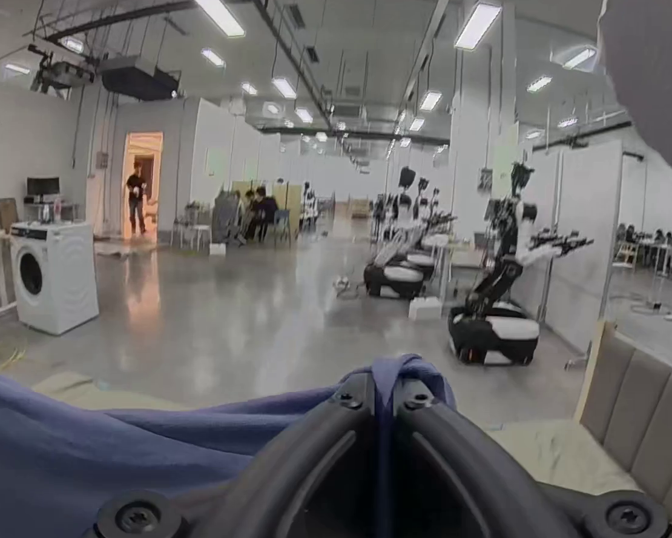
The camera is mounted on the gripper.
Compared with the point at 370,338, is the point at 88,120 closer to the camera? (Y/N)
N
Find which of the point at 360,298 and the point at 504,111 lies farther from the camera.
the point at 504,111
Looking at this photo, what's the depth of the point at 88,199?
6.40 m
